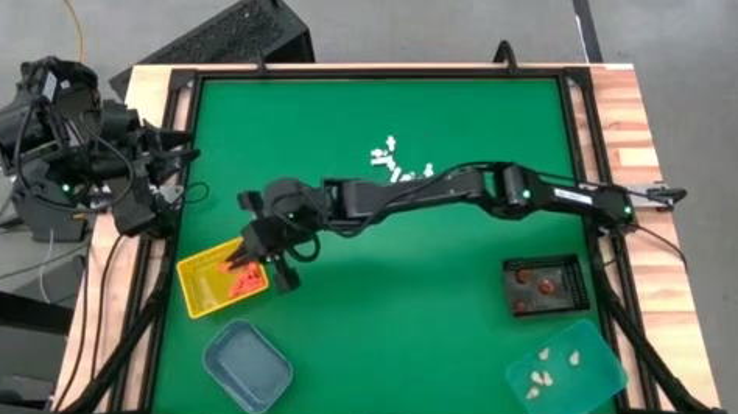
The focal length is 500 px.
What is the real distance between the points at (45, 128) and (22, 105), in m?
0.052
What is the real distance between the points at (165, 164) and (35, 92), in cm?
20.8
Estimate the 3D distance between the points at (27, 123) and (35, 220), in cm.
12.4
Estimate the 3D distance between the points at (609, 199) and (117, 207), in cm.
89.0
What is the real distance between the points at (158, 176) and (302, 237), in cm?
23.4
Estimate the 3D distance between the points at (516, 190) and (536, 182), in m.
0.050
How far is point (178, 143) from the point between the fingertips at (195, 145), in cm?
3.5
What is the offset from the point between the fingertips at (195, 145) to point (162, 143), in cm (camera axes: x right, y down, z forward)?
-5.3, -0.2, 0.8
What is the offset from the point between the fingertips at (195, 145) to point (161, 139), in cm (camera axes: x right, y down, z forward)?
-5.3, -0.9, 0.3
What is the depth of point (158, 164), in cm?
70.2
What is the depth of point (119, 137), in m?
0.672
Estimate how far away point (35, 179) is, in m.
0.589
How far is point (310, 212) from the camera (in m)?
0.728
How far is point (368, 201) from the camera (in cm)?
75.5
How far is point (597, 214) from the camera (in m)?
0.896
